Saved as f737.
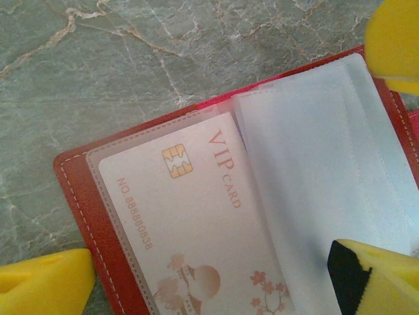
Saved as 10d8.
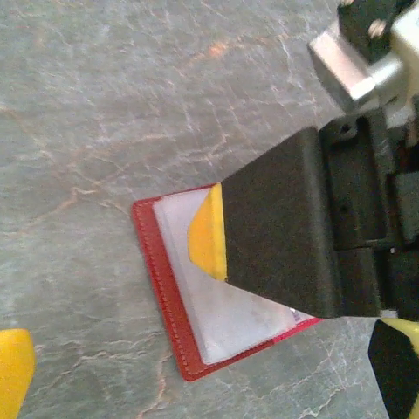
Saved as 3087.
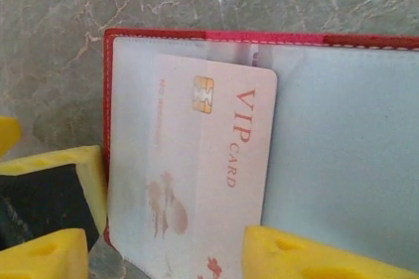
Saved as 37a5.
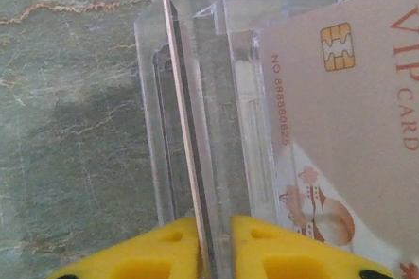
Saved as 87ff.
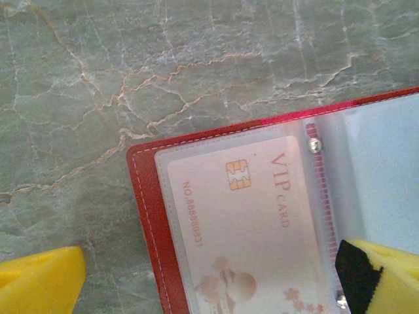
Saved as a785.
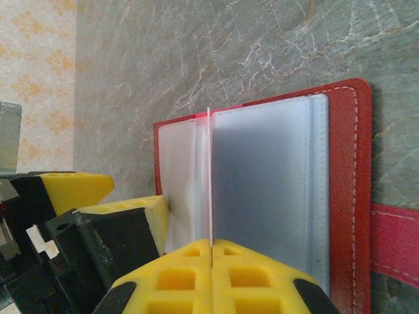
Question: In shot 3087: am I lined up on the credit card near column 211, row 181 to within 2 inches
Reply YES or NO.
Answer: YES

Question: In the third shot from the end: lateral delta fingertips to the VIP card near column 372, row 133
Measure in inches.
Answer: It comes to 1.5 inches to the right.

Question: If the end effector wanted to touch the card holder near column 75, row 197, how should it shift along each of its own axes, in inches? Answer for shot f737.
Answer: Travel 2.0 inches to the left, 0.7 inches up and 0.4 inches forward.

